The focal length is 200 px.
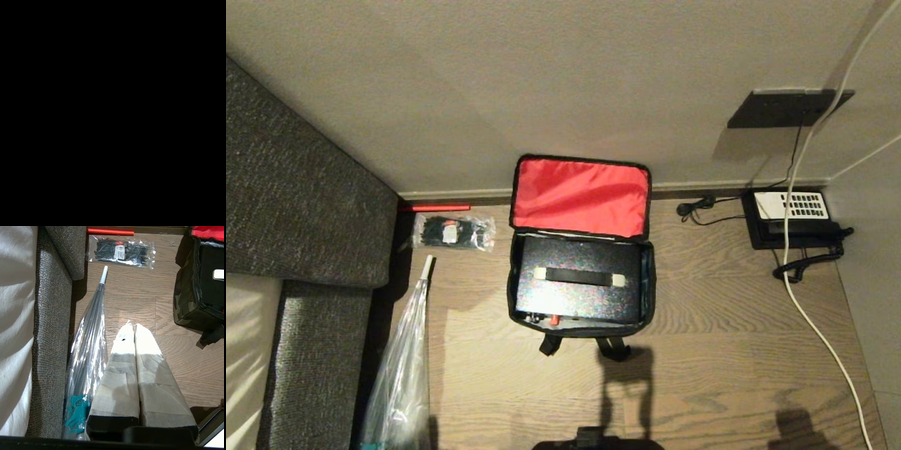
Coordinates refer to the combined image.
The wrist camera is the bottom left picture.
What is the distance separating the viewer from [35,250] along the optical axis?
0.34 m

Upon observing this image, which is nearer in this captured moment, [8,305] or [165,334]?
[8,305]

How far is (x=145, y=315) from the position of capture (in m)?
0.68

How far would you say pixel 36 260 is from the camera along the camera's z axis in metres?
0.37

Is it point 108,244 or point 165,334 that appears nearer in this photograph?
point 165,334

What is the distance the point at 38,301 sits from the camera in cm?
35.6

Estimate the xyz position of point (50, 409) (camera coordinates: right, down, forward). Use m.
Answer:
(-0.127, 0.146, 0.407)

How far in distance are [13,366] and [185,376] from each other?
530 mm

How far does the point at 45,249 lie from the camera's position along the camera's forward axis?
37.7cm

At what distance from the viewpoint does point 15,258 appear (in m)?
0.27

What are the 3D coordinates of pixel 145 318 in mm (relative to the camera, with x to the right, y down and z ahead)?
(110, -68, 681)

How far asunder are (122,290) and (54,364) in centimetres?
38.8

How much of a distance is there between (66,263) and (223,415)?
18.41 inches

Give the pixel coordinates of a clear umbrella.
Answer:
[89, 350]

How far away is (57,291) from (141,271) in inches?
14.91

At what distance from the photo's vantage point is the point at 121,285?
2.319ft

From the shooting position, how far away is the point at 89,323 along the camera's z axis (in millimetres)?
650

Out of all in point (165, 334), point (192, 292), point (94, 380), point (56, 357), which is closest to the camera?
point (56, 357)
